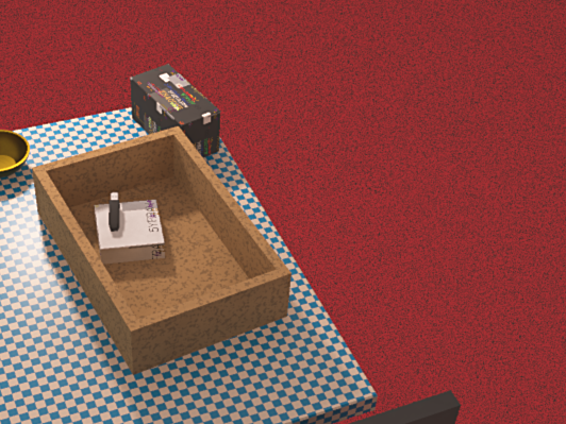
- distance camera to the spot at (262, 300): 1.24 m
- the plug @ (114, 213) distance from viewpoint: 1.34 m
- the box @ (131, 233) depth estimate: 1.33 m
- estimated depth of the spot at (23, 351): 1.22 m
